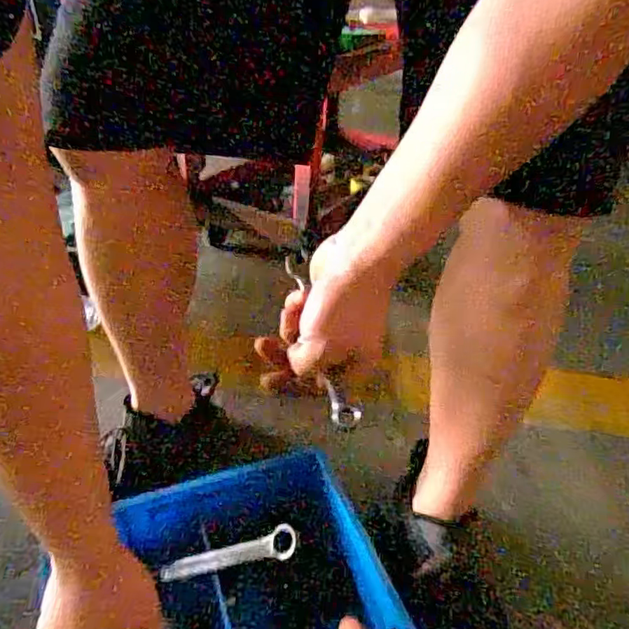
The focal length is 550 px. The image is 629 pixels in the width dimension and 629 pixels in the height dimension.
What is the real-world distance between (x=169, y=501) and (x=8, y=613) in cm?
46.7

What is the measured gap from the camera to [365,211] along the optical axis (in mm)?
368

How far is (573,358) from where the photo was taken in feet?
1.375

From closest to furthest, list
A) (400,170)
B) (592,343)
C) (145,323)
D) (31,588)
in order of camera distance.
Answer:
(400,170) → (592,343) → (145,323) → (31,588)

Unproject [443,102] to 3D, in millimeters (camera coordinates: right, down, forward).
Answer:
(82, -135, 350)

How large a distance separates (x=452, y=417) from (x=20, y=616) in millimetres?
751

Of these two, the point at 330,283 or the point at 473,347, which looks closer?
the point at 330,283

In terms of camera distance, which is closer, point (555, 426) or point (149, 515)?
point (555, 426)

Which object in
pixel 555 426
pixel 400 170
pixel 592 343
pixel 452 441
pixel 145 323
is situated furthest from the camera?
pixel 145 323

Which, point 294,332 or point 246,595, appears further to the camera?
point 246,595

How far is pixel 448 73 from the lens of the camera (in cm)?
34.9

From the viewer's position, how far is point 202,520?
1.931 feet

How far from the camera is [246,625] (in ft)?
1.666

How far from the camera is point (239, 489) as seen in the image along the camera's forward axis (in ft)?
2.008

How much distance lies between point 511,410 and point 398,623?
0.731 ft

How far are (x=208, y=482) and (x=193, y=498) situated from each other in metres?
0.023

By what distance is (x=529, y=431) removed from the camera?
18.59 inches

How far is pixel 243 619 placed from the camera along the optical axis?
1.680 ft

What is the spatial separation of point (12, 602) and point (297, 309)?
2.465ft

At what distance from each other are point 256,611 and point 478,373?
0.305 meters

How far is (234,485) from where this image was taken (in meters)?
0.613

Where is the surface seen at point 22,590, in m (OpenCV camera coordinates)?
(-0.451, 0.428, 0.850)

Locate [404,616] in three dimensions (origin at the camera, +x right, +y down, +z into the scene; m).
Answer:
(0.083, 0.278, 0.504)
